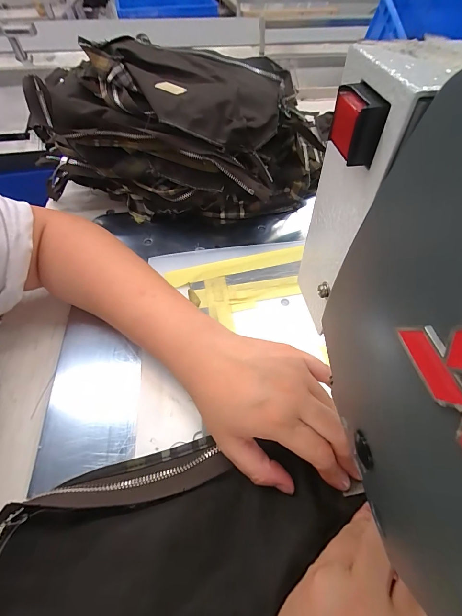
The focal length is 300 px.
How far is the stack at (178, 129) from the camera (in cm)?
40.2
